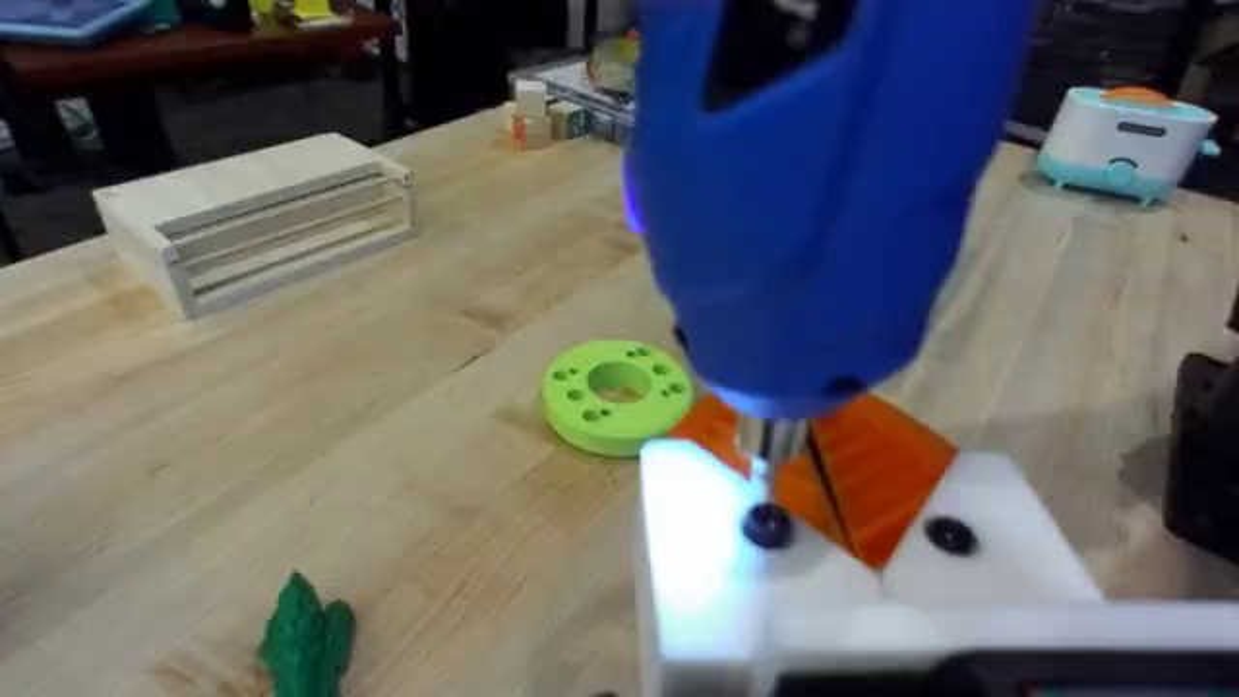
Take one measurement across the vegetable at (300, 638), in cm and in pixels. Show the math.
Actual size: about 3.4 cm
Endpoints: (266, 628), (351, 653)
Size in pixels = sqrt((351 - 266)^2 + (653 - 628)^2) = 89 px
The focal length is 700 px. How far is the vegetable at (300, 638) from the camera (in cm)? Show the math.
Depth = focal length * actual size / size in pixels = 700 * 3.4 / 89 = 26.7 cm
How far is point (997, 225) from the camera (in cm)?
66.5
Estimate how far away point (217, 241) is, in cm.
47.0
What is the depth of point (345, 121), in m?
2.978
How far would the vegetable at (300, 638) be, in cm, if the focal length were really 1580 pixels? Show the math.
Depth = focal length * actual size / size in pixels = 1580 * 3.4 / 89 = 60.4 cm
